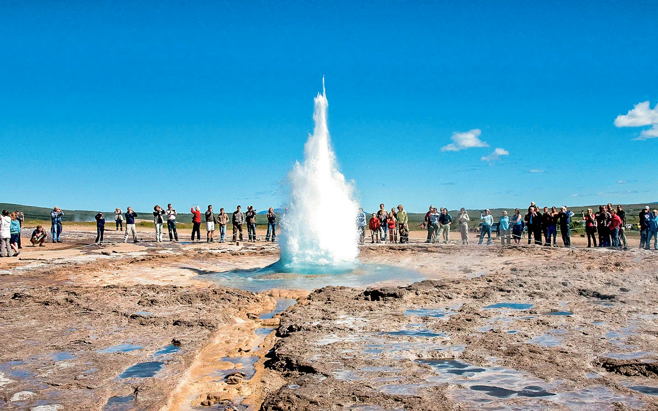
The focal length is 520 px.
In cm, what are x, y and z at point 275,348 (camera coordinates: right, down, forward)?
(-67, 180, 648)

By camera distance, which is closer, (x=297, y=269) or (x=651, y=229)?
(x=297, y=269)

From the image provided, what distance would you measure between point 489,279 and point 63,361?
9.42m

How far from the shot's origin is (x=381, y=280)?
13336 millimetres

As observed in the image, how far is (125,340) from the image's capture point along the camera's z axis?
700 cm

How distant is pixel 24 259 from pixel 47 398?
15.0 m

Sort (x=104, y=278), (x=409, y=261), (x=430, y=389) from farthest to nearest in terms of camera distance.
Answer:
1. (x=409, y=261)
2. (x=104, y=278)
3. (x=430, y=389)

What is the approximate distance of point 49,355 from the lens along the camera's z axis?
6176 mm

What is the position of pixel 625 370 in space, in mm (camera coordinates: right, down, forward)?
(2997, 1666, 5215)

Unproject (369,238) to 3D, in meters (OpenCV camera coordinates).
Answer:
(2.22, 1.79, 28.25)

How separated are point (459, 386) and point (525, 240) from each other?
862 inches

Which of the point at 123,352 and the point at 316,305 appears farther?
the point at 316,305

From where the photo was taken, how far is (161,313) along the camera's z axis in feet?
29.1

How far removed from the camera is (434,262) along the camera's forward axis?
56.2 feet

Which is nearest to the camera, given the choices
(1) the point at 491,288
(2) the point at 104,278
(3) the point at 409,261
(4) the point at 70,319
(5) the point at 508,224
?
(4) the point at 70,319

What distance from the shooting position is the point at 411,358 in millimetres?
5918

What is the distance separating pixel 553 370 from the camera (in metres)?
5.34

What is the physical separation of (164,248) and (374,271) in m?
10.6

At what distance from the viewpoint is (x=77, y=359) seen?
601 cm

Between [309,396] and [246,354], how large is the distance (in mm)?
1964

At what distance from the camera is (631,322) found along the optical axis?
739cm

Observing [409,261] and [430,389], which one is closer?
[430,389]

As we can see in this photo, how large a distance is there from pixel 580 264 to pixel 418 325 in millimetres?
9087
